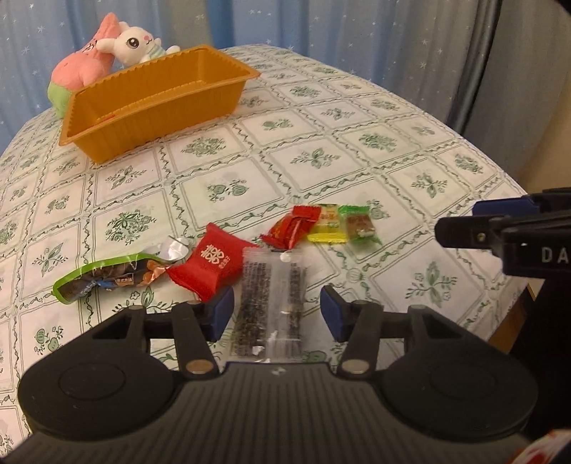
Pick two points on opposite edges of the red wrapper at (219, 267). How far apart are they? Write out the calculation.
Real size ≈ 3.4 cm
Edges: (196, 247), (234, 281)
Apparent size = √((234 - 196)² + (281 - 247)²) = 51 px
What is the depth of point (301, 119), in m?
0.341
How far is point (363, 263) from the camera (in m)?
0.196
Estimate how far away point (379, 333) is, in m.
0.075
